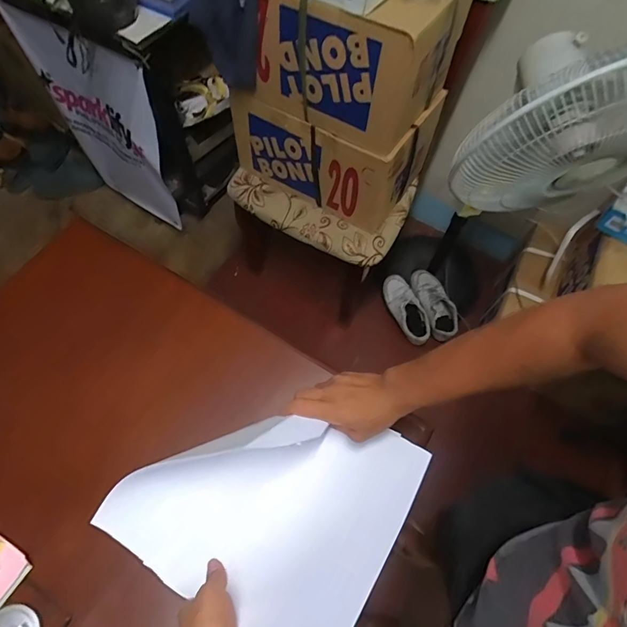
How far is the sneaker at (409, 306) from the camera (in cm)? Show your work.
Opposite edges: (386, 278), (426, 342)
True size across the line of sight ≈ 25.9 cm
Apparent size = √((426 - 386)² + (342 - 278)²) = 75 px
Focal length ≈ 420 px
Depth = focal length · true size / apparent size = 420 · 25.9 / 75 = 145.0 cm
